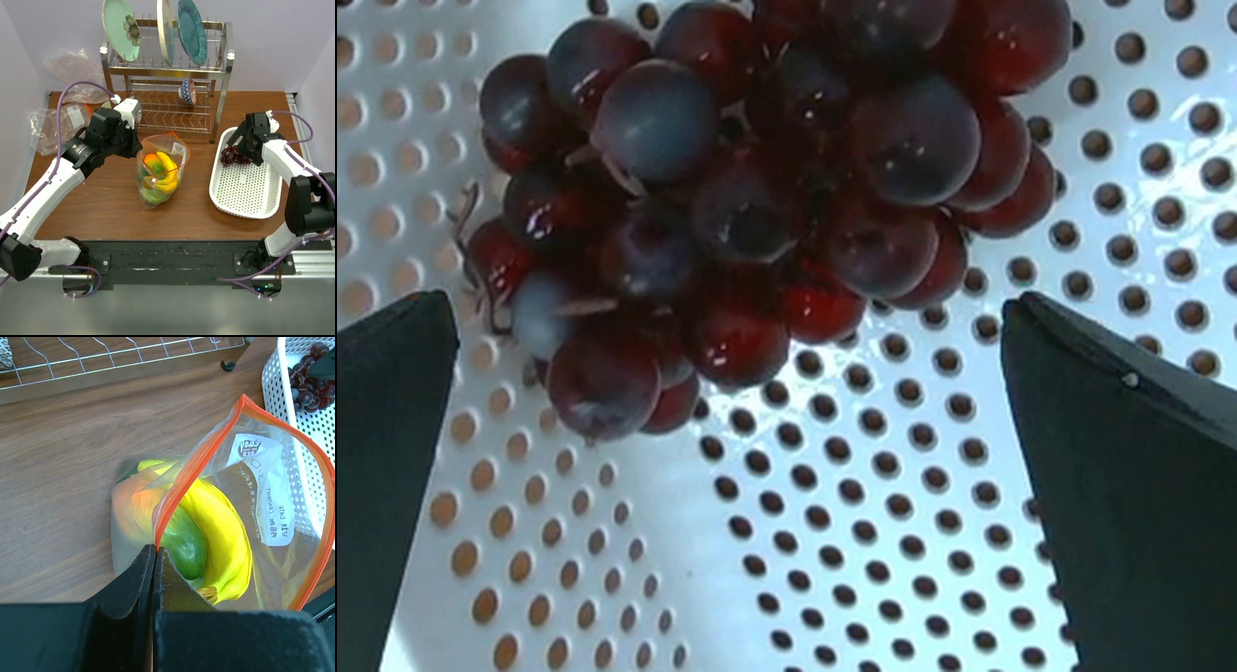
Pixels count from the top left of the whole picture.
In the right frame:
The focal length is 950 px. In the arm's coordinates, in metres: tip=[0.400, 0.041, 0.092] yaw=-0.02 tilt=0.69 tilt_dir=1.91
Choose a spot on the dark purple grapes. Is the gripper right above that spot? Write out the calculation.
Dark purple grapes: at (784, 114)
Where the gripper would land: (751, 278)
Offset right in the image: about 0.006 m
Offset up in the image: about 0.029 m
Image right, in the arm's axes = (cos(yaw), sin(yaw)) = (cos(-0.02), sin(-0.02)) = (1.000, -0.020)
Image up, in the arm's axes = (-sin(yaw), cos(yaw)) = (0.020, 1.000)
Move = offset right * image right + offset up * image up = 0.006 * (1.000, -0.020) + 0.029 * (0.020, 1.000) = (0.007, 0.029) m
New position = tip + move = (0.400, 0.041) + (0.007, 0.029) = (0.407, 0.070) m
Distance to move = sqrt(0.007^2 + 0.029^2) = 0.030 m
Lined up (within 0.02 m)? 0.030 >= 0.02, so no
